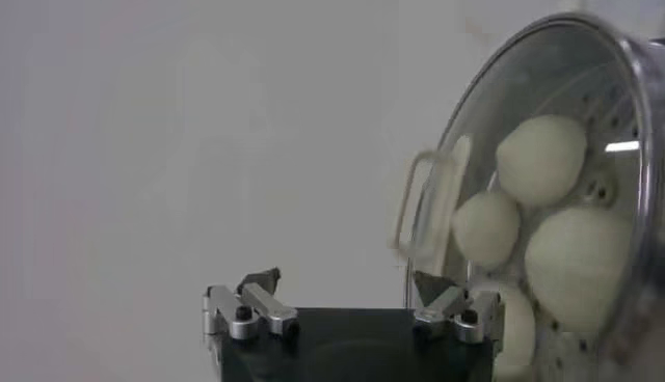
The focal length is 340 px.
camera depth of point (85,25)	58.0 centimetres
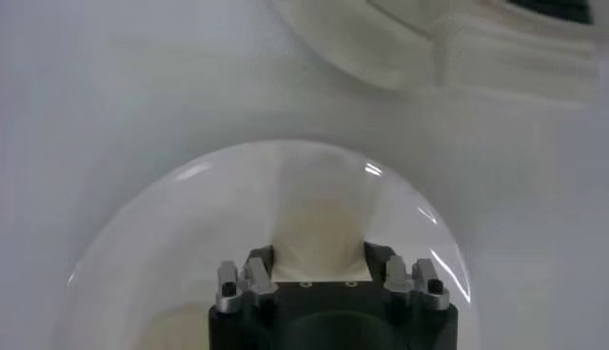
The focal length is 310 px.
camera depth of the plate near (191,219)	22.5 centimetres
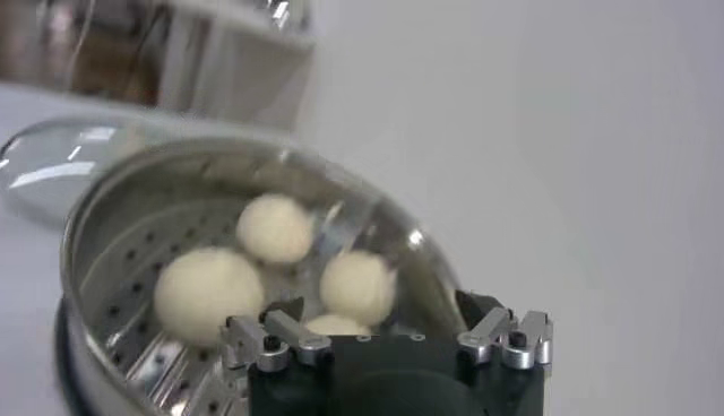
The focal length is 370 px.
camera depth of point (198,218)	36.3 centimetres
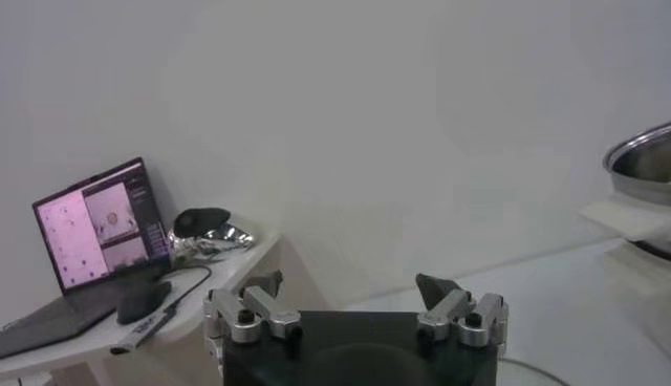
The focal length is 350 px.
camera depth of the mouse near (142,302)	51.8 centimetres
